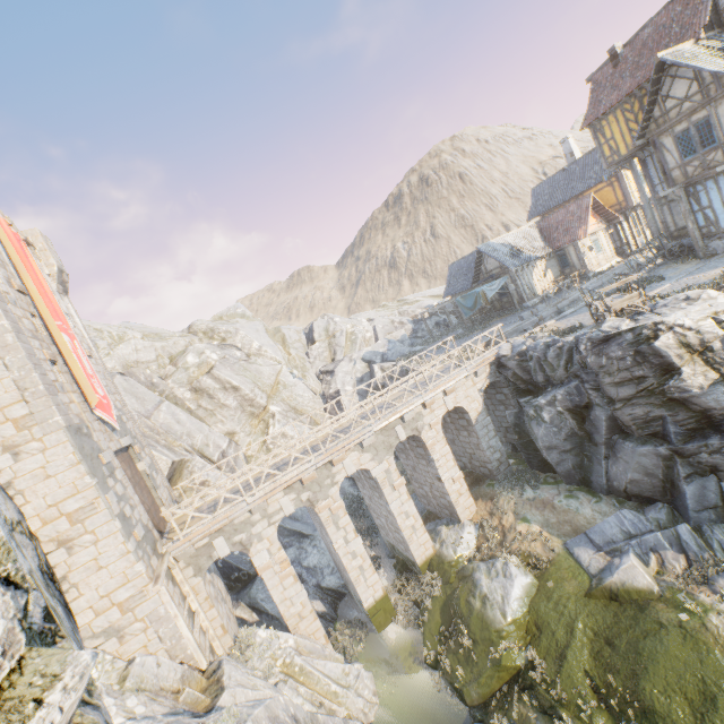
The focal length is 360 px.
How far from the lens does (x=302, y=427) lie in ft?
102

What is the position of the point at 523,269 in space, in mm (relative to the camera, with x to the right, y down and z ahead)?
(13499, -7720, 30312)

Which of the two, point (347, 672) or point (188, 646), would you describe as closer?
point (188, 646)

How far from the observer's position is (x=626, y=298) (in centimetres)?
1460

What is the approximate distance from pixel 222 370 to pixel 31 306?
1788 centimetres

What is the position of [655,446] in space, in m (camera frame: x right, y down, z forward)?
(10.94, 3.14, 13.49)

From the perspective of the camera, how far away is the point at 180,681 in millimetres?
9891

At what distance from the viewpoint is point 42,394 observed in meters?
10.2

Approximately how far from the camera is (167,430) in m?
23.3

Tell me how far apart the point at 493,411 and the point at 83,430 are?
19784mm

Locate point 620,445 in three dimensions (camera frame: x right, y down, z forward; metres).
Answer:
(10.38, 3.34, 14.53)

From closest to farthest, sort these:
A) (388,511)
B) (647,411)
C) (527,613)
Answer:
(527,613)
(647,411)
(388,511)

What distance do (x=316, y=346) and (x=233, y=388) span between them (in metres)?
11.5

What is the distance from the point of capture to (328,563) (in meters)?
20.2

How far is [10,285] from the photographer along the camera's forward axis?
1167cm

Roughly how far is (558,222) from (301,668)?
35460mm

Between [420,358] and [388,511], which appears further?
[420,358]

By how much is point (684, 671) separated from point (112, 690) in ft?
47.3

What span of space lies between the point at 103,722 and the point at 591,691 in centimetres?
1210

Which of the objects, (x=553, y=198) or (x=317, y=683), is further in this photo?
(x=553, y=198)

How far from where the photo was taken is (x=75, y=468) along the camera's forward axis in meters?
10.4

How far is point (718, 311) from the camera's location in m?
12.0

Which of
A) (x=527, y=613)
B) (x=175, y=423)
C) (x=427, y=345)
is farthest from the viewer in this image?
(x=427, y=345)
